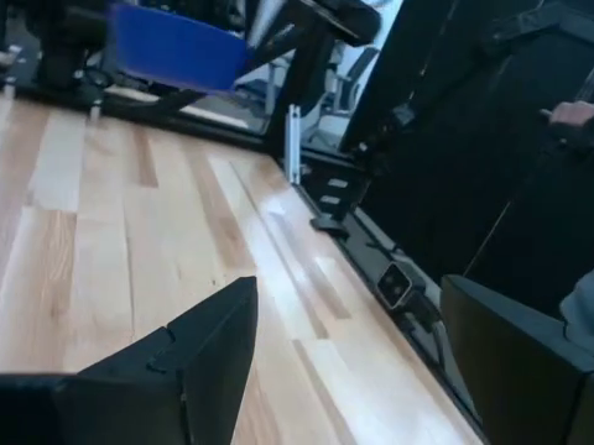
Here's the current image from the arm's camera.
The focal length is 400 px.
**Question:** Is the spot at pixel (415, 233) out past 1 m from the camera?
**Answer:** yes

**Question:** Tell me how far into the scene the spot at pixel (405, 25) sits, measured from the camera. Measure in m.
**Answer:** 2.702

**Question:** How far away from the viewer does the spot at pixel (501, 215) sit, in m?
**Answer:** 2.176

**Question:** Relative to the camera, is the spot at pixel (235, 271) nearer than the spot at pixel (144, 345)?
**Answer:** no

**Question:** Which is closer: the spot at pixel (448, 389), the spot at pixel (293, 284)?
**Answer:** spot at pixel (448, 389)

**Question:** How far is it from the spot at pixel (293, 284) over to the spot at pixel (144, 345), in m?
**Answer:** 0.382

